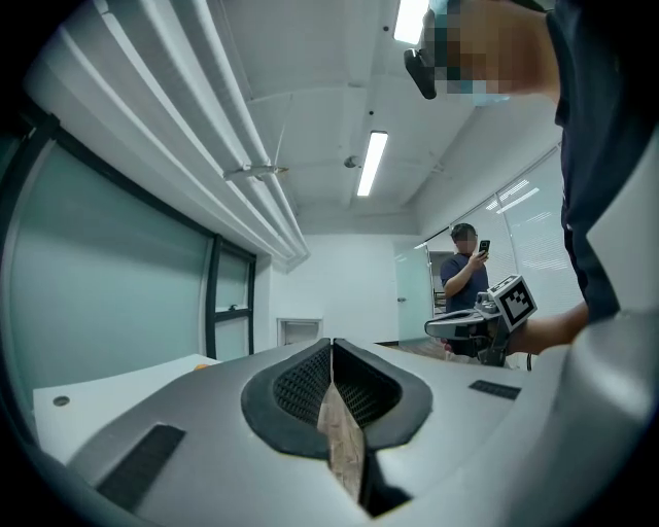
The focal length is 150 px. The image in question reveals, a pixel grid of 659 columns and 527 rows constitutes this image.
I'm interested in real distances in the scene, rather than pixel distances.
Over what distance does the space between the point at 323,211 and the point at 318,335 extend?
9.400ft

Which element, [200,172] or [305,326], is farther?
[305,326]

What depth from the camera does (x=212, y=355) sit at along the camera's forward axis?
123.7 cm

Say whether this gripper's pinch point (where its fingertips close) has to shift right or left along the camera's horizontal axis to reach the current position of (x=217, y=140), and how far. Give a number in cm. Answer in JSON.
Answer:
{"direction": "left", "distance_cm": 69.1}

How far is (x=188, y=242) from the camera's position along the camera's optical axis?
1166 mm

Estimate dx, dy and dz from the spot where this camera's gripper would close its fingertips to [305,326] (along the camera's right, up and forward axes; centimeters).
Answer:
(-56.2, -130.6, 301.7)

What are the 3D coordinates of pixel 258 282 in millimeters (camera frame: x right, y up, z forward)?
(-1165, -318, 2353)

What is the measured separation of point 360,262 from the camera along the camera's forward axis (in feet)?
11.434

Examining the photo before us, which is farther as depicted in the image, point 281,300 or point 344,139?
point 281,300

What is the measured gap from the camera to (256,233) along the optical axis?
6.585 feet

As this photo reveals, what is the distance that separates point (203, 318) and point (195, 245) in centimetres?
74.8

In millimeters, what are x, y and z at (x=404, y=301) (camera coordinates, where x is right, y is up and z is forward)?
(1605, -848, 3199)

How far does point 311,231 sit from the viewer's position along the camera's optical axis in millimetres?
3670

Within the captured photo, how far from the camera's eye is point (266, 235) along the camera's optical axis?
2161 mm

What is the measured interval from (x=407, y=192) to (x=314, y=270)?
113.36 inches

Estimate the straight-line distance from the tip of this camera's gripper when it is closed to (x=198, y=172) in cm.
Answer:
145.7

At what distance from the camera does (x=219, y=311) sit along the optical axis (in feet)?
5.180

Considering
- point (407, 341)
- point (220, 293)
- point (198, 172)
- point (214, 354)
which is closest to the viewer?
point (198, 172)

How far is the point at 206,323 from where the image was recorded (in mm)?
1279

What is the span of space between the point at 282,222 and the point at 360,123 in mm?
1730

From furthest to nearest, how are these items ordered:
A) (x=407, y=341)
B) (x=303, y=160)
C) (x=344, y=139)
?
(x=407, y=341) → (x=303, y=160) → (x=344, y=139)

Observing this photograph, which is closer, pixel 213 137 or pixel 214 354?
pixel 213 137

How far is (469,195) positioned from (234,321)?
421.1 centimetres

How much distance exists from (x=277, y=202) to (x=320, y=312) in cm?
249.3

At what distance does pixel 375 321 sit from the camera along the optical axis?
10.523 ft

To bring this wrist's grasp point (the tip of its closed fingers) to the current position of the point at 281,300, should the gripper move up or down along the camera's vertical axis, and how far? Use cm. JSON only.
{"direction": "down", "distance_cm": 69.7}

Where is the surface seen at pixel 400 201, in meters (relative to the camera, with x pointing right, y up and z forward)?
(1.781, 1.605, 3.694)
